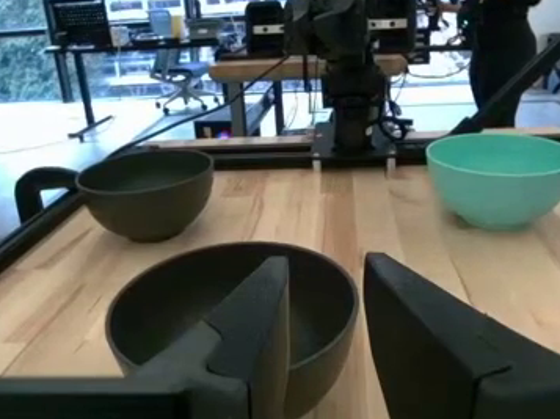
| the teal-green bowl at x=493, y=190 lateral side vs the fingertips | right |
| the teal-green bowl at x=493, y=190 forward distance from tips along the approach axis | 365 mm |
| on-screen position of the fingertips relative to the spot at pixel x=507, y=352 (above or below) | above |
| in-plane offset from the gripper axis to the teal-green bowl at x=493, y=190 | right: 199 mm / down: 114 mm |
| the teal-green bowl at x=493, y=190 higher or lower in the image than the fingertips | higher |
